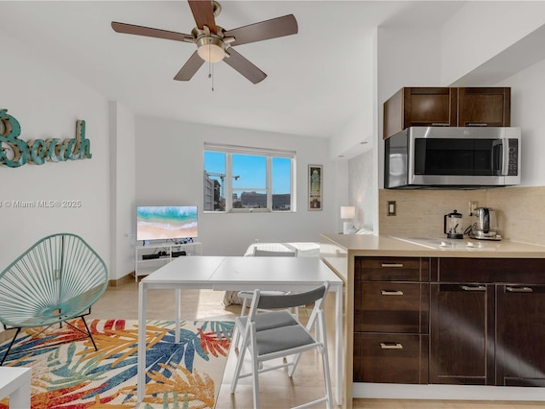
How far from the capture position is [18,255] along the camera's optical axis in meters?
2.74

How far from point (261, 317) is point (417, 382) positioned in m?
1.02

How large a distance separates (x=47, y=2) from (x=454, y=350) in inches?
144

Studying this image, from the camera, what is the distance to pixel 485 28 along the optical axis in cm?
204

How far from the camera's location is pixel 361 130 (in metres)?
4.49

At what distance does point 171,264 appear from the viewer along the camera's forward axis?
2.22 m

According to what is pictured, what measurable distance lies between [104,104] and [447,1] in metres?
4.10

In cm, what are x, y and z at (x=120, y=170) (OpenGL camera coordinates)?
(-227, 51, -438)

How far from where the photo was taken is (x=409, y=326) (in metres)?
1.81

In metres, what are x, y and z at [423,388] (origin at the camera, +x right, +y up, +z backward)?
(0.94, -1.14, -1.87)

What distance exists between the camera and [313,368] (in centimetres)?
224

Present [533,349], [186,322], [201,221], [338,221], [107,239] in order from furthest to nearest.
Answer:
[338,221]
[201,221]
[107,239]
[186,322]
[533,349]

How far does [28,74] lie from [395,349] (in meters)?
3.93

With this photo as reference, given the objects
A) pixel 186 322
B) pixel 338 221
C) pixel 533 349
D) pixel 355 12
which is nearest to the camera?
pixel 533 349

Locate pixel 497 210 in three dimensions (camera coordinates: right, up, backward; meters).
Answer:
(1.77, -0.05, -2.39)

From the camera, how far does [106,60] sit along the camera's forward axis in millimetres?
3050

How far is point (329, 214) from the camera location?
20.9 ft

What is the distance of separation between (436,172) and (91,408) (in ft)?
8.84

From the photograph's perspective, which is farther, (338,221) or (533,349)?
(338,221)

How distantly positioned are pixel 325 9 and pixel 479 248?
1973 mm

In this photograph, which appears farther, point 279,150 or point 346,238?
point 279,150

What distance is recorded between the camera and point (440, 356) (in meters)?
1.81

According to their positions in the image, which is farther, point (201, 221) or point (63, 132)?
point (201, 221)
